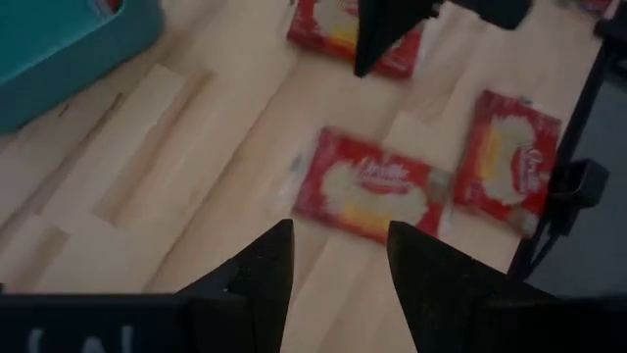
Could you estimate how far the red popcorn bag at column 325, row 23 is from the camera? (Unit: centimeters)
It's about 38.4 centimetres away.
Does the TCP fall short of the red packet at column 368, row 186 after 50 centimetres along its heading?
no
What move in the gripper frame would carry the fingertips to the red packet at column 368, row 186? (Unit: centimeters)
Shift 5.0 centimetres to the right, 7.9 centimetres down and 24.9 centimetres forward.
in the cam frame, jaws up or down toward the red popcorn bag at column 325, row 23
Up, in its own frame.
